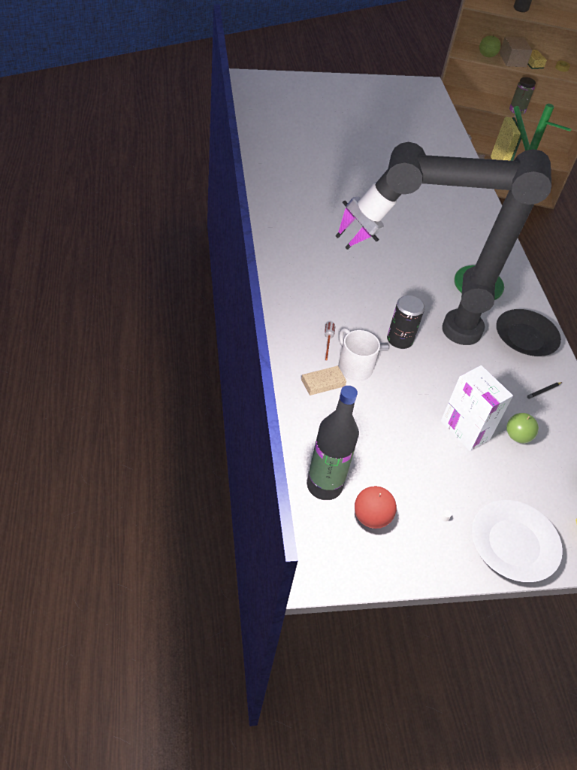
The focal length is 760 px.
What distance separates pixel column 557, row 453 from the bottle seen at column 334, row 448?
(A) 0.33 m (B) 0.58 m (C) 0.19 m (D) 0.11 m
B
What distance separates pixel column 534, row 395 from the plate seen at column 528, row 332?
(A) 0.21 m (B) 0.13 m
A
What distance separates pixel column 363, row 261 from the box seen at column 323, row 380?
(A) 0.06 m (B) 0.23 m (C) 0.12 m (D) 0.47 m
D
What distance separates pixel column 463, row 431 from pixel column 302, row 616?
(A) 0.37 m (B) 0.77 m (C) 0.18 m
B
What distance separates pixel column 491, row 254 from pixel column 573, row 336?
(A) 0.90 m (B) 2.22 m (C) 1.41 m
C
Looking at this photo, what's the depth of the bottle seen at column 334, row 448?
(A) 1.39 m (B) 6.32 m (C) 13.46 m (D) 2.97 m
A
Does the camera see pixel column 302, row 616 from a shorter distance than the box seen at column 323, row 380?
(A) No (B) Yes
A
